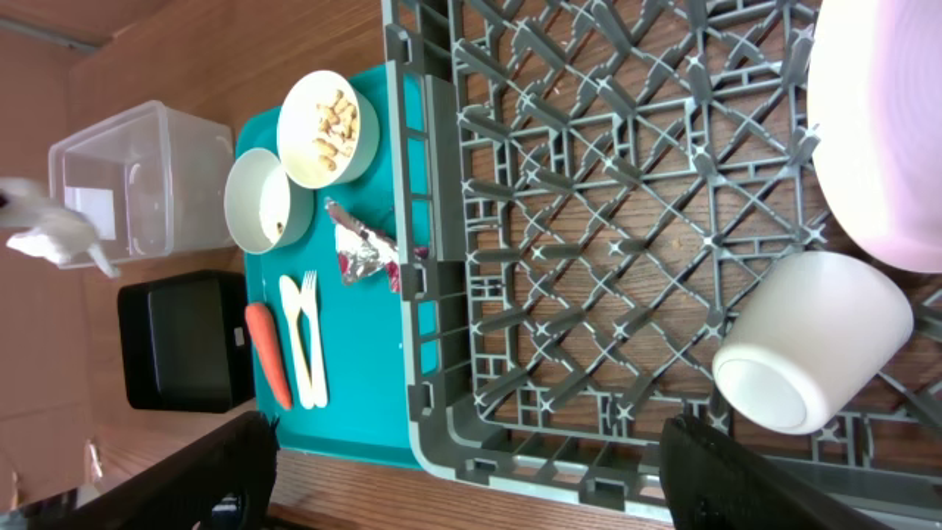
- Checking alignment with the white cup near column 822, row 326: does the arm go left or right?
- right
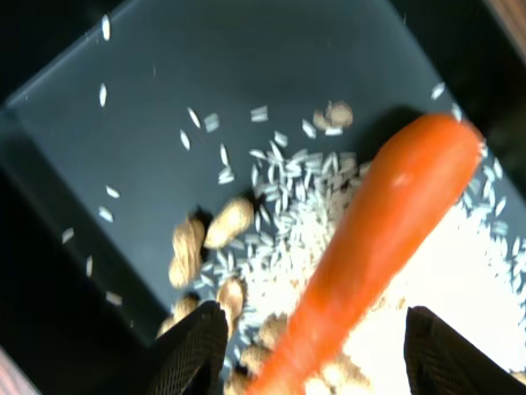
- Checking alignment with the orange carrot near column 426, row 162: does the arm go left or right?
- right
